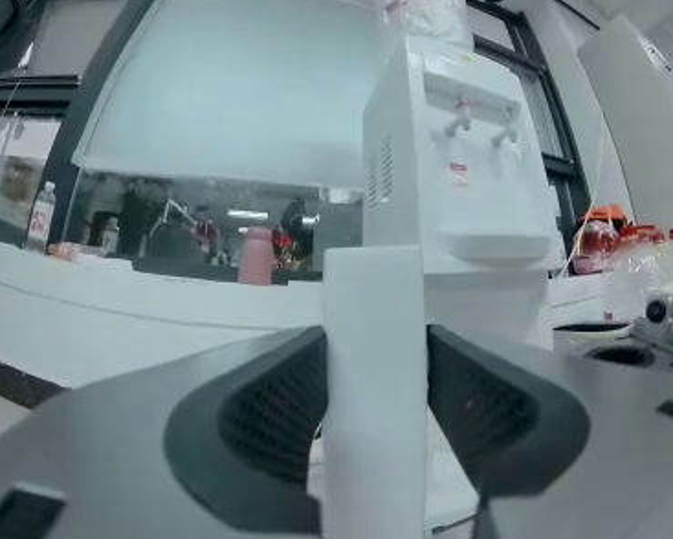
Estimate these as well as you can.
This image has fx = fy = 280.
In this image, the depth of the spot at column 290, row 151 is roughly 102.9 cm.
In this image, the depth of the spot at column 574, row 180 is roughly 127.6 cm.
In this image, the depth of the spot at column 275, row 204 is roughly 102.4 cm.
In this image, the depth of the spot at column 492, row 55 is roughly 124.3 cm.
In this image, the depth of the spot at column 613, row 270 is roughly 66.5 cm.
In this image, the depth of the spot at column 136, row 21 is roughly 83.3 cm.
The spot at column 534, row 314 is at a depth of 43.3 cm.
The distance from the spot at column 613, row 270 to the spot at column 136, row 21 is 223.5 cm.
